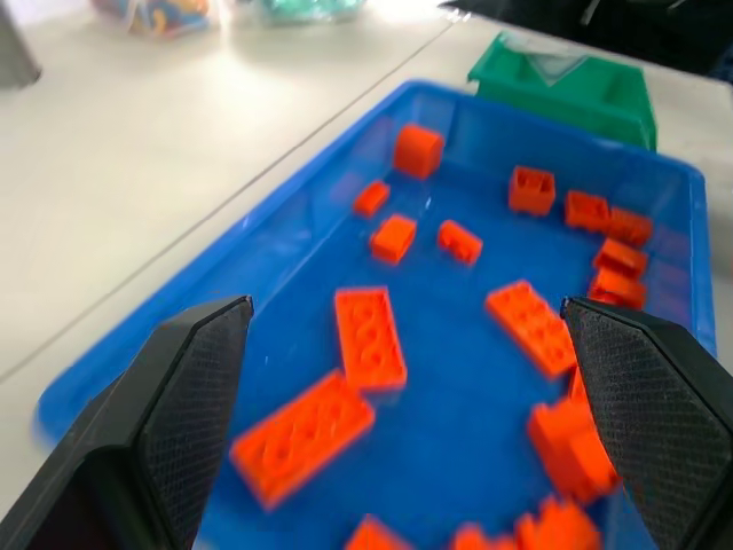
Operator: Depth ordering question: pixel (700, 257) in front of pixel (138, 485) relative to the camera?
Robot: No
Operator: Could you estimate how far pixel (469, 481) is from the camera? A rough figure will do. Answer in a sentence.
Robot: The camera sees pixel (469, 481) at a depth of 20 centimeters.
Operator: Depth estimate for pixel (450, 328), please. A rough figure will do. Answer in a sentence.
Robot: Measured from the camera, pixel (450, 328) is 26 centimeters away.
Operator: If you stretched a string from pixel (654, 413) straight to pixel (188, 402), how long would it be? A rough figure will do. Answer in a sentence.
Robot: The actual distance between pixel (654, 413) and pixel (188, 402) is close to 7 centimeters.
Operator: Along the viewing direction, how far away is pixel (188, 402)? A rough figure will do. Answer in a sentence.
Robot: In camera coordinates, pixel (188, 402) has a depth of 7 centimeters.
